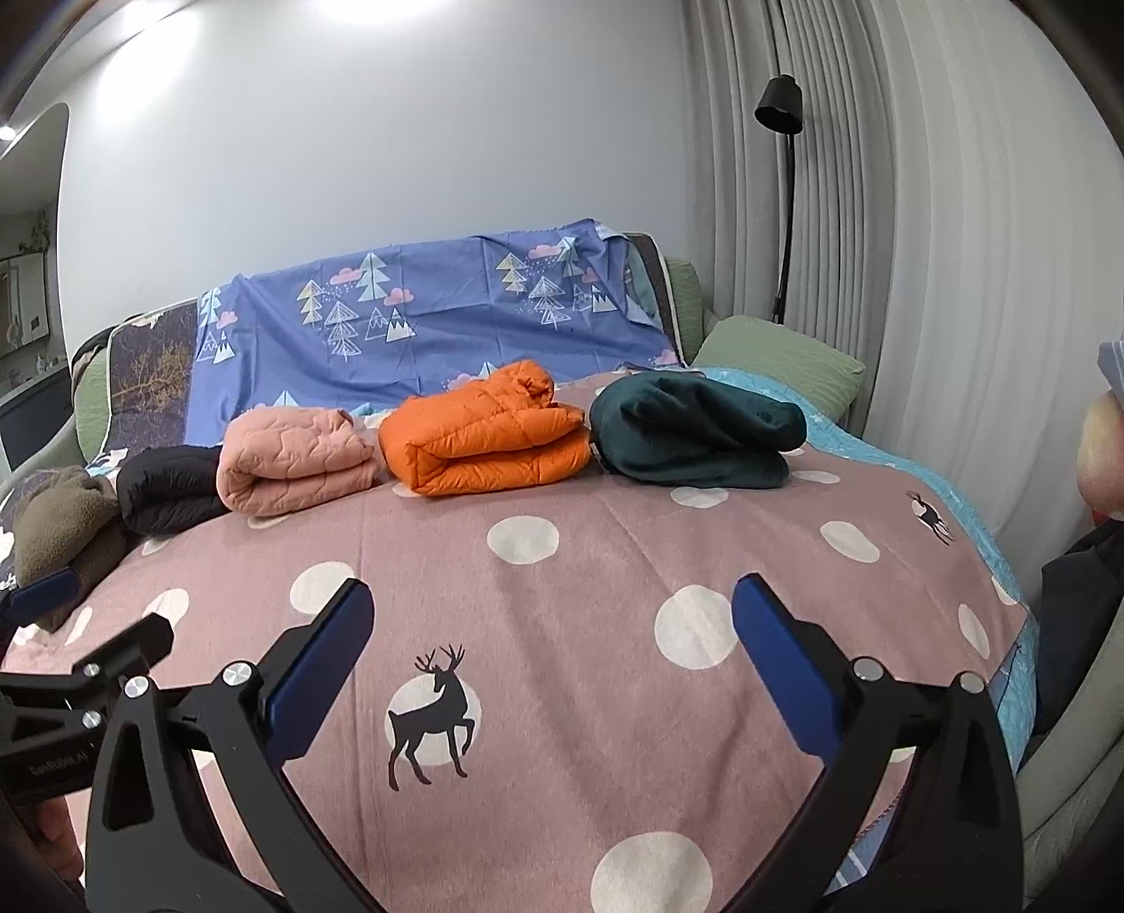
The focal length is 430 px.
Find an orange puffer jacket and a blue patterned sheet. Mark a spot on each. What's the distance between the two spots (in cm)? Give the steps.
Orange puffer jacket: at (501, 432), depth ~ 46.4 cm
Blue patterned sheet: at (364, 331), depth ~ 108.8 cm
Offset in the image plane ~ 57.9 cm
Depth offset = 108.8 - 46.4 = 62.4 cm
Total distance = sqrt(offset in the image plane**2 + depth offset**2) = sqrt(57.9**2 + 62.4**2) = 85.1 cm
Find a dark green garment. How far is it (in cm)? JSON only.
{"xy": [661, 426], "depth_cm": 46.3}
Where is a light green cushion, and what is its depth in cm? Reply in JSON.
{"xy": [747, 343], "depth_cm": 109.1}
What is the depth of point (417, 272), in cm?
112.0
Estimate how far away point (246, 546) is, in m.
0.397
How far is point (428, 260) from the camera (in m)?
1.126
